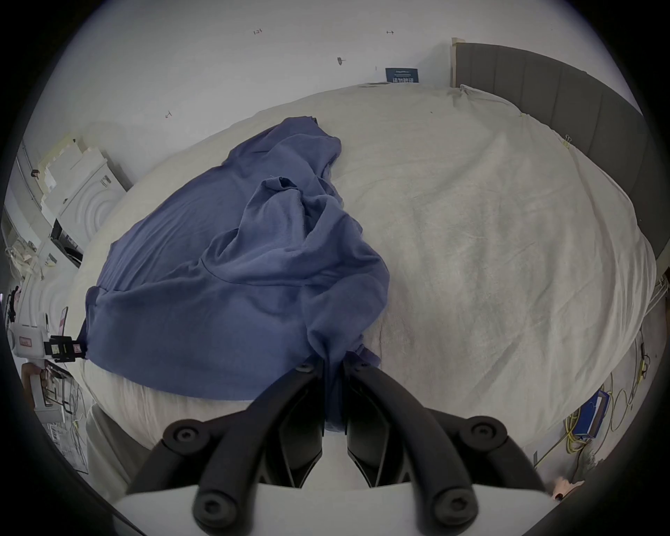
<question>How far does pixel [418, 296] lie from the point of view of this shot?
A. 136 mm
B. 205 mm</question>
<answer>A</answer>
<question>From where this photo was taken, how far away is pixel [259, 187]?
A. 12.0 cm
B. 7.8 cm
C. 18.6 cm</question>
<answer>C</answer>
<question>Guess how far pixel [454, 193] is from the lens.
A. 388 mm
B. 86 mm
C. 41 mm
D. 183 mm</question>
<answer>D</answer>
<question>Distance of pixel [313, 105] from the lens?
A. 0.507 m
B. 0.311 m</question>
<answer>A</answer>
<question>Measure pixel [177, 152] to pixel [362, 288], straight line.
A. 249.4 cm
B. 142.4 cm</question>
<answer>B</answer>
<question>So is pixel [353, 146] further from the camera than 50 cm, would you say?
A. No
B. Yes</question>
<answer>A</answer>
